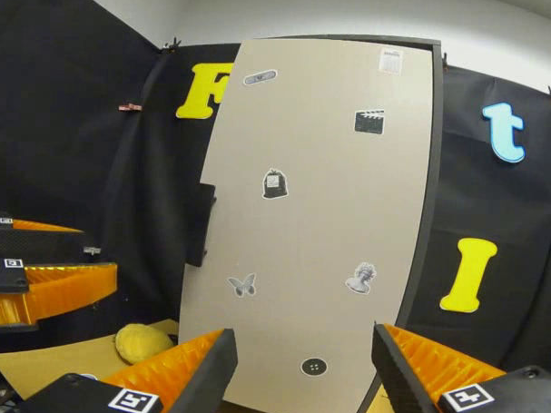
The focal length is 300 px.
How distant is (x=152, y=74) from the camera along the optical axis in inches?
49.17

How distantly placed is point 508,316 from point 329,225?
1006 mm

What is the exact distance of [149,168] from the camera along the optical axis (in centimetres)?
122.9

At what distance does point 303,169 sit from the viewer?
1.487ft

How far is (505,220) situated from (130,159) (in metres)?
1.594

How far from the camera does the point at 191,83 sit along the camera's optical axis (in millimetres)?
1258

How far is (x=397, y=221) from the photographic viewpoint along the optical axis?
0.401 metres

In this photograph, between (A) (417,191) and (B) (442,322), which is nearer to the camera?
(A) (417,191)

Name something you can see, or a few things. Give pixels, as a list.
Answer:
- tall beige flat-panel cabinet door [310, 230]

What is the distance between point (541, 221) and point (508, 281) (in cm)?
29.9

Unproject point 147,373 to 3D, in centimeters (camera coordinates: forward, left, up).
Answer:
(9.4, 5.4, -7.8)

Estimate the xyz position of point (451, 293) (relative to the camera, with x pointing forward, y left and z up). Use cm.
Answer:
(88.2, -63.7, -37.0)

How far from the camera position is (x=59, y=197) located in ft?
3.015

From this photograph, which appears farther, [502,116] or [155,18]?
[155,18]

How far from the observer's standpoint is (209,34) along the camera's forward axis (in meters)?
1.465

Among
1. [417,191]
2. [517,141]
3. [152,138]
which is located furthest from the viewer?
[152,138]

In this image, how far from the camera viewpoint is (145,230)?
120.8 cm

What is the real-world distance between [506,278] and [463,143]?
611 millimetres
